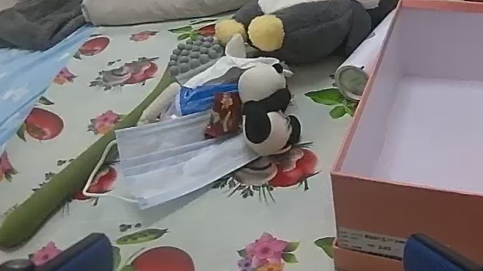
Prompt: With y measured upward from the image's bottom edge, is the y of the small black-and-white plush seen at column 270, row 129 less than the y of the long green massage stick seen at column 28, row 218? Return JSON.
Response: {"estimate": "no"}

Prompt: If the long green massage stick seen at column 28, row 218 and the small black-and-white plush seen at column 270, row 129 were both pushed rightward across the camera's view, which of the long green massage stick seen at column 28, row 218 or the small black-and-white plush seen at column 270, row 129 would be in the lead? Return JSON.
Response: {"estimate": "the small black-and-white plush"}

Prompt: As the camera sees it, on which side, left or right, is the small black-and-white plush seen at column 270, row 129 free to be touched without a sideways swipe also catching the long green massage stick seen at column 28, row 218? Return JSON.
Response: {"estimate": "right"}

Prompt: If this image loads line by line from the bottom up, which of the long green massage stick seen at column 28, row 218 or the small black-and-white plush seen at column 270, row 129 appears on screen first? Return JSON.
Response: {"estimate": "the long green massage stick"}

